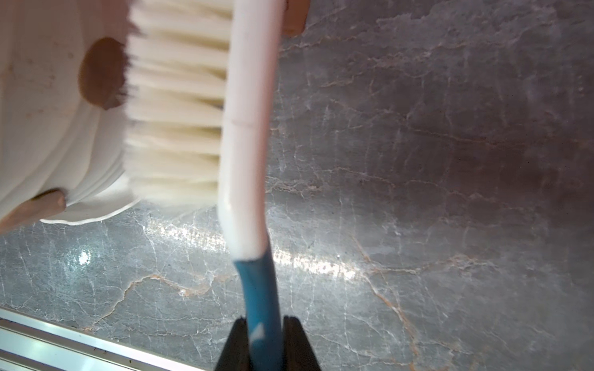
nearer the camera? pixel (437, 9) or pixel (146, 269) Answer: pixel (437, 9)
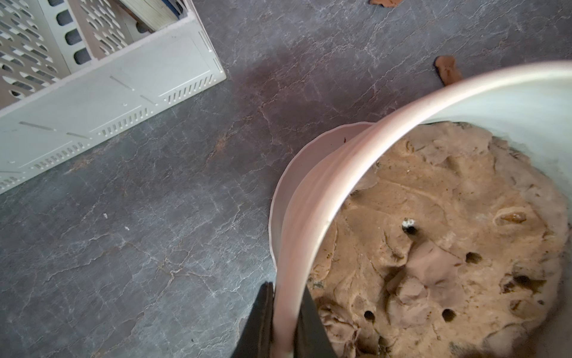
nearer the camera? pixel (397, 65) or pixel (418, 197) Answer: pixel (418, 197)
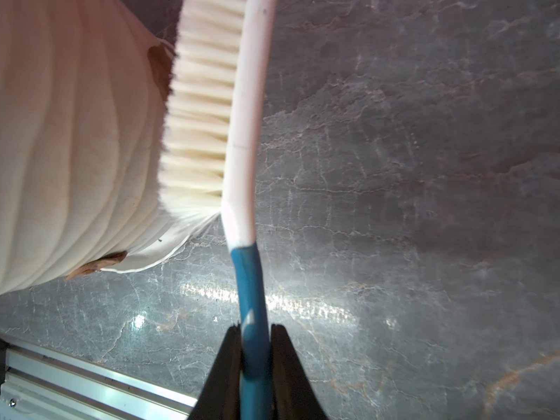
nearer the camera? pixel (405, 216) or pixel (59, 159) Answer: pixel (59, 159)
